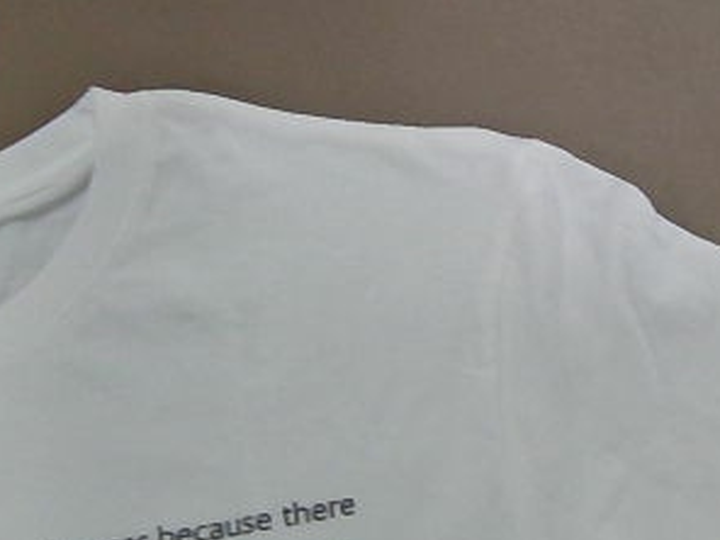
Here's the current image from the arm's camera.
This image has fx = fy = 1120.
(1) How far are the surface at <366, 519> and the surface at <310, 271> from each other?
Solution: 10.7cm
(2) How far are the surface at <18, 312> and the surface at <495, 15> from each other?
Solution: 24.5cm
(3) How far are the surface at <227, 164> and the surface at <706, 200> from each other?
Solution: 21.0cm
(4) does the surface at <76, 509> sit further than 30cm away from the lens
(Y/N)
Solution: Y
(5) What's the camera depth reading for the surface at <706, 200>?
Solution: 46.6cm
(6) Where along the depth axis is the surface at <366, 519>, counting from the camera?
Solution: 45.0cm
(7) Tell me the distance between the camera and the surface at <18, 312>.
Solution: 50.5cm
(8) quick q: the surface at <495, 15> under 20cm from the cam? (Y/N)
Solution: N
